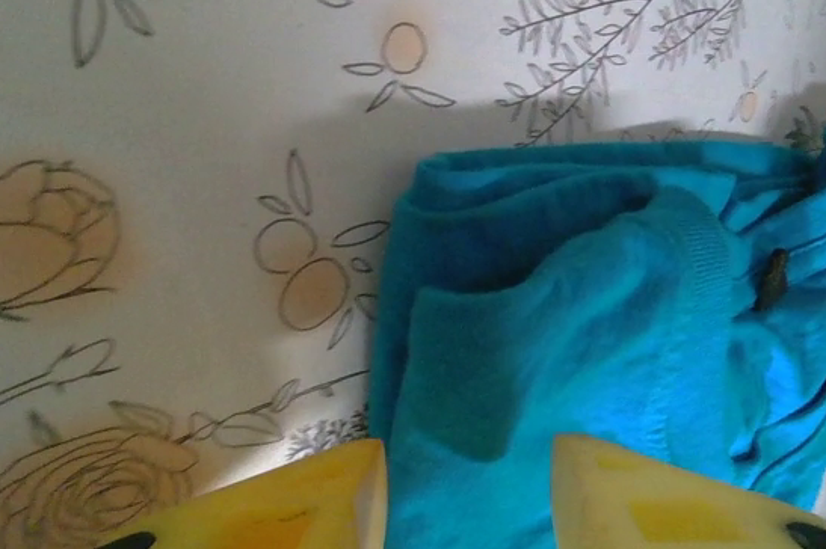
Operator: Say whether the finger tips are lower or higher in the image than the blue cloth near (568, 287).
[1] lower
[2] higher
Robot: 1
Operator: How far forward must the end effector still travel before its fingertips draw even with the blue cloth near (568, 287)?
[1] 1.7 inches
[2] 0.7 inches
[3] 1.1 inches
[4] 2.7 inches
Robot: 2
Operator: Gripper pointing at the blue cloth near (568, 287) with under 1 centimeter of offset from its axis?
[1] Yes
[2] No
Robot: 2
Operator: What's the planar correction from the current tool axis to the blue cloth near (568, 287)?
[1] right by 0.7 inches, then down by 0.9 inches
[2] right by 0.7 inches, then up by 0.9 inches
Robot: 2
